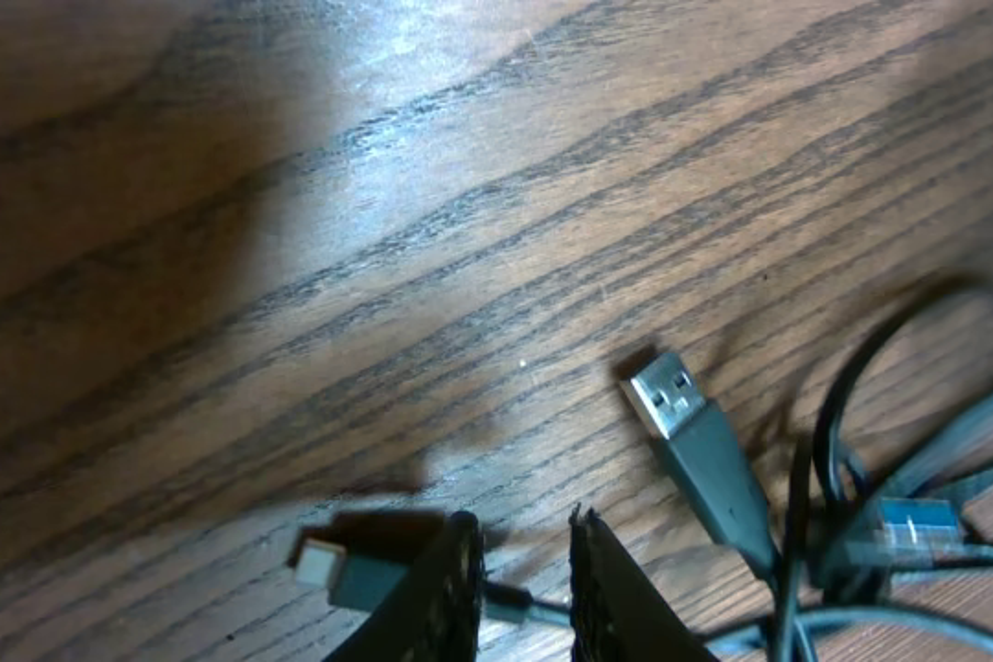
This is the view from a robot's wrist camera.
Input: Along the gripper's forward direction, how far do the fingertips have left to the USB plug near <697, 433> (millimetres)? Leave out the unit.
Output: 20
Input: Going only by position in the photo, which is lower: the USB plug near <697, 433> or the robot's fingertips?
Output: the robot's fingertips
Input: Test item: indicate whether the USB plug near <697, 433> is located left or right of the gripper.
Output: right
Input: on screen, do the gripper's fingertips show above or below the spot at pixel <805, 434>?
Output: below
